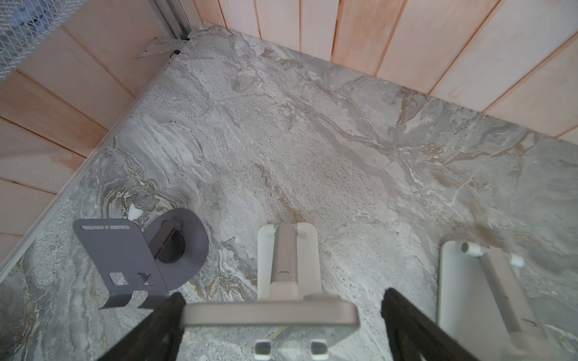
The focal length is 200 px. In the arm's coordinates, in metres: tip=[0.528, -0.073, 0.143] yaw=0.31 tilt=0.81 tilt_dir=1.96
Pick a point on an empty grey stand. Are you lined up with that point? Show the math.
Empty grey stand: pixel (122, 259)
Spot straight below the gripper: (281, 303)
Error right in the picture ≈ -0.141 m
Error up in the picture ≈ 0.021 m
Picture right, in the arm's axes = (cos(yaw), sin(yaw)) = (cos(0.31), sin(0.31)) = (0.952, 0.305)
Picture up, in the arm's axes = (-sin(yaw), cos(yaw)) = (-0.305, 0.952)
Move = error right * picture right + error up * picture up = -0.141 * (0.952, 0.305) + 0.021 * (-0.305, 0.952) = (-0.141, -0.023) m
Goal = tip + move = (0.528, -0.073) + (-0.141, -0.023) = (0.387, -0.096) m
Distance to move = sqrt((-0.141)^2 + (-0.023)^2) = 0.143 m
Lined up (within 0.02 m)? 0.143 >= 0.02, so no
